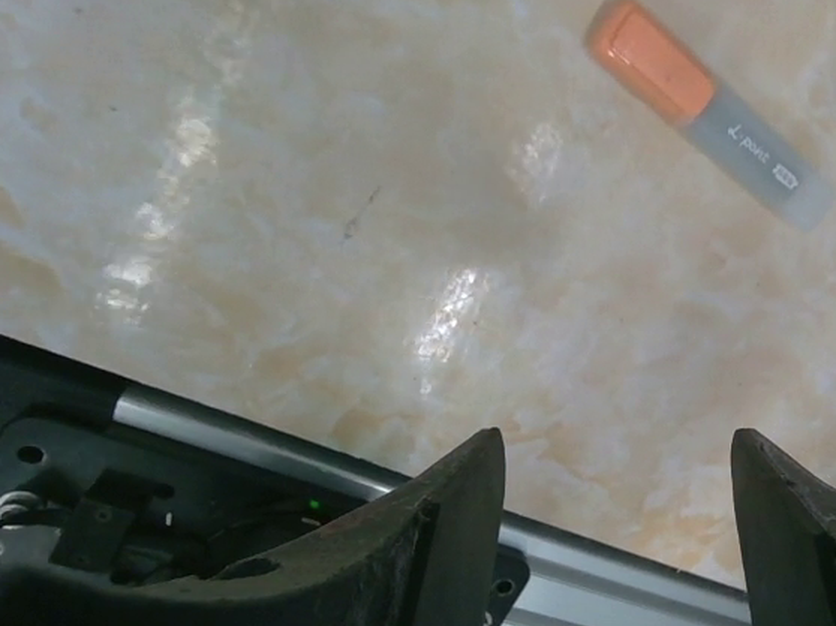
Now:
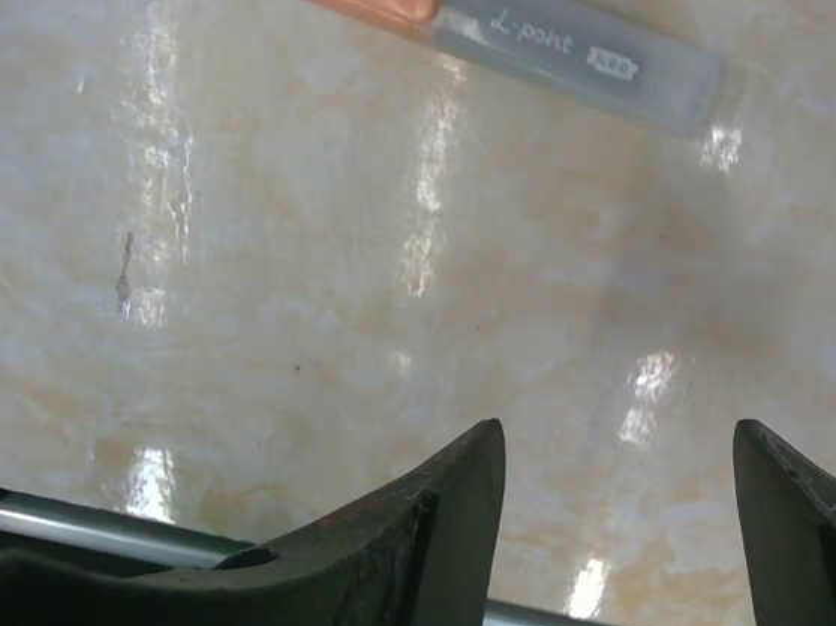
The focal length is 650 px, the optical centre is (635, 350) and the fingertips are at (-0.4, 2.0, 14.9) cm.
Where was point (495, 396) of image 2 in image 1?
[614, 370]
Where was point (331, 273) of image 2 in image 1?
[532, 256]
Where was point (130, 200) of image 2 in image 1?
[392, 161]
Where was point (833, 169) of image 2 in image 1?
out of view
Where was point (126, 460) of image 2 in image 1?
[284, 373]
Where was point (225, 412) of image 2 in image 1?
[397, 347]
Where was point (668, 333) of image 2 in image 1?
[740, 347]
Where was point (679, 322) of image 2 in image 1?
[748, 342]
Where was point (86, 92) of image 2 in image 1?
[395, 68]
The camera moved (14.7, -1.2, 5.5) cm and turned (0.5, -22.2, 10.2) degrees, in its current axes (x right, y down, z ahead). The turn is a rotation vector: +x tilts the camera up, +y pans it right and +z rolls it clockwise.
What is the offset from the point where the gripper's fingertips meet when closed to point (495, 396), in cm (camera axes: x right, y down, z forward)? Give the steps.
Match in image 1: (614, 370)
Lens distortion: small
Without the rotation = (614, 370) rotated by (-0.5, 22.2, -10.2) degrees = (880, 357)
Disparity in x = 880 − 495 = 385 px
Pixels from centre = 880 − 635 = 245 px
Depth = (focal length × move right − pixels from centre × move ahead) / disparity = (650 × 14.7 − 245 × 5.5) / 385 = (9555 − 1347.5) / 385 = 8207.5 / 385 = 21.3 cm
Right of the camera = (x − centre x) × depth / focal length = (495 − 635) × 21.3 / 650 = -4.6 cm
Down from the camera = (y − centre y) × depth / focal length = (396 − 350) × 21.3 / 650 = 1.5 cm
From the fingertips = (right, down, depth) − fingertips = (-4.6, 1.5, 21.3) − (-0.4, 2.0, 14.9) = (-4.2, -0.5, 6.4) cm
Is that point where the fingertips would close? no
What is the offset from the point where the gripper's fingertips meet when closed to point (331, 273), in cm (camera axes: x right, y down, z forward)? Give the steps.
Match in image 1: (532, 256)
Lens distortion: small
Without the rotation = (532, 256) rotated by (-0.5, 22.2, -10.2) degrees = (771, 258)
Disparity in x = 771 − 331 = 440 px
Pixels from centre = 771 − 635 = 136 px
Depth = (focal length × move right − pixels from centre × move ahead) / disparity = (650 × 14.7 − 136 × 5.5) / 440 = (9555 − 748) / 440 = 8807 / 440 = 20.0 cm
Right of the camera = (x − centre x) × depth / focal length = (331 − 635) × 20.0 / 650 = -9.4 cm
Down from the camera = (y − centre y) × depth / focal length = (273 − 350) × 20.0 / 650 = -2.4 cm
From the fingertips = (right, down, depth) − fingertips = (-9.4, -2.4, 20.0) − (-0.4, 2.0, 14.9) = (-9.0, -4.4, 5.1) cm
Is that point where the fingertips would close? no
